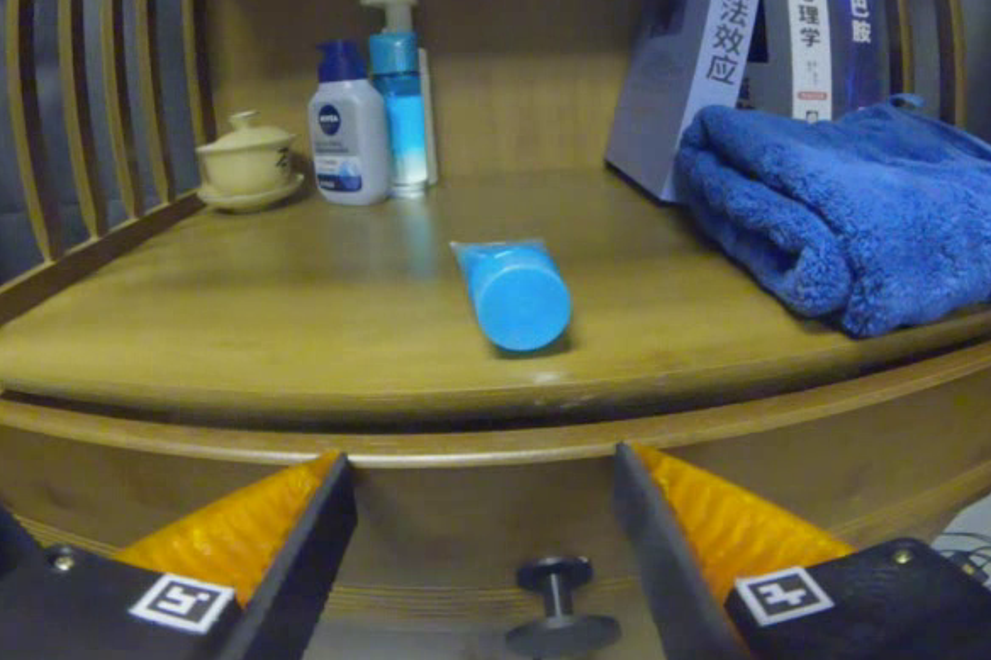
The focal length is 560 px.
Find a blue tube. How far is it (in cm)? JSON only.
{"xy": [513, 294], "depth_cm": 17.2}
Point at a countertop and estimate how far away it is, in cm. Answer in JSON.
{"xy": [275, 314], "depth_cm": 21.9}
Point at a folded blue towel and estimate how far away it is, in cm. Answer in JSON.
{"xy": [878, 212], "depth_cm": 15.1}
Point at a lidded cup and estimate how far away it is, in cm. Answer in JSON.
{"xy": [246, 162], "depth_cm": 38.3}
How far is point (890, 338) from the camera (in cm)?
16.0
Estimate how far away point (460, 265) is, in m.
0.253
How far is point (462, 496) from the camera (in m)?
0.140
